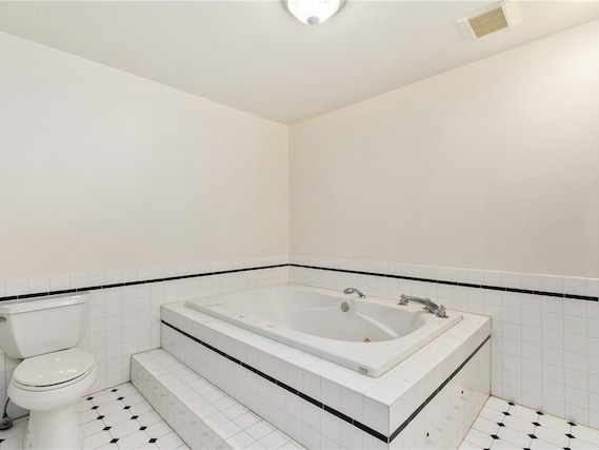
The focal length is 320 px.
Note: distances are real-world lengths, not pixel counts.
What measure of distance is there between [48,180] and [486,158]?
290 centimetres

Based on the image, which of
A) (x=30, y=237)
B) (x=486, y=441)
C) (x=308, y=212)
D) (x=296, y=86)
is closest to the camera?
(x=486, y=441)

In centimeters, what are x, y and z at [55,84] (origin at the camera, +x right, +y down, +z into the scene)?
(-158, -91, 206)

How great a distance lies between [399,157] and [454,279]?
1055 millimetres

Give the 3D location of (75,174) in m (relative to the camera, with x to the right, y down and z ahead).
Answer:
(-1.51, -0.34, 2.15)

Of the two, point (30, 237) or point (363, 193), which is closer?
point (30, 237)

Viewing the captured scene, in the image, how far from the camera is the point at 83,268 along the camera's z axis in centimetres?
219

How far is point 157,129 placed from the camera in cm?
253

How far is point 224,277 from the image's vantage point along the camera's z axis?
2968 millimetres

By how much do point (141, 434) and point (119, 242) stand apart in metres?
1.27

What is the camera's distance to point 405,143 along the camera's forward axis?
2569 mm

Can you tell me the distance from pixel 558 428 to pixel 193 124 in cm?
326

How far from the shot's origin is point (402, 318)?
7.40 feet

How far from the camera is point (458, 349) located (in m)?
1.68

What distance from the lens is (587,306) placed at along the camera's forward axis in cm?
177

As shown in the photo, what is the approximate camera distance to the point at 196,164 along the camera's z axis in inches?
109

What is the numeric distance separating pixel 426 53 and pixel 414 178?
0.89 metres

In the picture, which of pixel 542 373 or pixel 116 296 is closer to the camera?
pixel 542 373

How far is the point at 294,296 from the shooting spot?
9.98 feet

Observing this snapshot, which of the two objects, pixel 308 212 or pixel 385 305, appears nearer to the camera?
pixel 385 305

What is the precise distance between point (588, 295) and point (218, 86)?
2.88 metres

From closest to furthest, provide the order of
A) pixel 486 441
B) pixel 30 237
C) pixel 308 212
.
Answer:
pixel 486 441 → pixel 30 237 → pixel 308 212

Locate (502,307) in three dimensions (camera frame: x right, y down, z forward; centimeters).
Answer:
(134, 54, 207)
